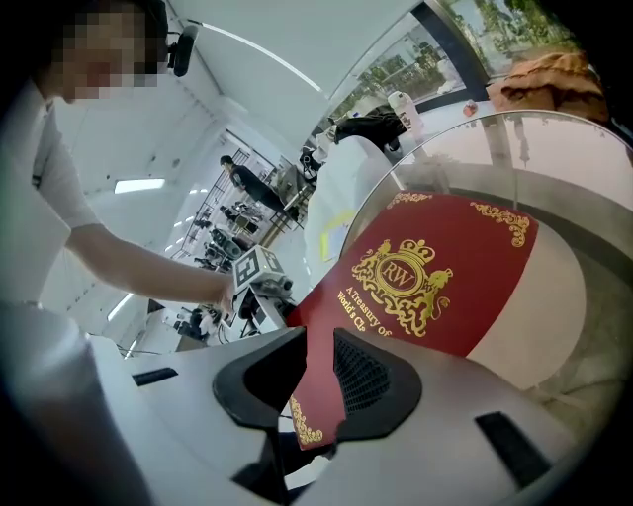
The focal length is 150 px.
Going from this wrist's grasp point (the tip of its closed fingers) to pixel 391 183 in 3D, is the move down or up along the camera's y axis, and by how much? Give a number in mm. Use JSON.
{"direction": "up", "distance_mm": 235}

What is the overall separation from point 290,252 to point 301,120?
169.2 cm

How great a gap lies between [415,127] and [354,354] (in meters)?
0.789

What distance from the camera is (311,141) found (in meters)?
1.789

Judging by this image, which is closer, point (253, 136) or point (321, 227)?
point (321, 227)

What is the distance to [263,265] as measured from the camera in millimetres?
224

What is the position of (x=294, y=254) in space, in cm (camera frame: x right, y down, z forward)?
(-33.6, 1.6, 198.9)

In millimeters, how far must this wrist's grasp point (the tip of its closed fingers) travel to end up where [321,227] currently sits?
1008

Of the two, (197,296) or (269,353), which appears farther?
(197,296)

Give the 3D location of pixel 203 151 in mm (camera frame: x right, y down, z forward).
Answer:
(-2881, -2531, 2731)

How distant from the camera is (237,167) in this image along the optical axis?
1.851 meters

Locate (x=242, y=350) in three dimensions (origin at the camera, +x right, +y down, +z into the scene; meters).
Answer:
(-0.040, 0.051, 0.066)

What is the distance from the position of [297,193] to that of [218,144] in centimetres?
362.5

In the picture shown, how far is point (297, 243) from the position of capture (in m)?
2.084

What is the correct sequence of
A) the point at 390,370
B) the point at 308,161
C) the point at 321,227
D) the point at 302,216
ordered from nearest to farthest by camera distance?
the point at 390,370 → the point at 321,227 → the point at 308,161 → the point at 302,216

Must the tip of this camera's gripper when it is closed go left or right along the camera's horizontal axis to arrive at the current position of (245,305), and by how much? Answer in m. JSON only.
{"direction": "left", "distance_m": 0.106}

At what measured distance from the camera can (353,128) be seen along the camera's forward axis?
0.545 meters

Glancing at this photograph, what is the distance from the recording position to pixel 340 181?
805mm

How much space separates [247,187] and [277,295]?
228.9 cm

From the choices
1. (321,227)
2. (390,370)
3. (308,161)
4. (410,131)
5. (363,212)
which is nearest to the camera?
(390,370)

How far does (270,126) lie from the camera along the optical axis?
6.879 feet

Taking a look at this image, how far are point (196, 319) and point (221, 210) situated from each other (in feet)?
11.473

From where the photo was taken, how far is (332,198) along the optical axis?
3.233 feet

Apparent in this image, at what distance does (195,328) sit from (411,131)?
19.477ft

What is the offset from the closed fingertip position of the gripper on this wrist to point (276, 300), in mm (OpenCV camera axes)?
(-62, 24, 123)

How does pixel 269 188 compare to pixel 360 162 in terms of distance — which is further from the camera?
pixel 269 188

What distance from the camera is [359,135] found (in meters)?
0.567
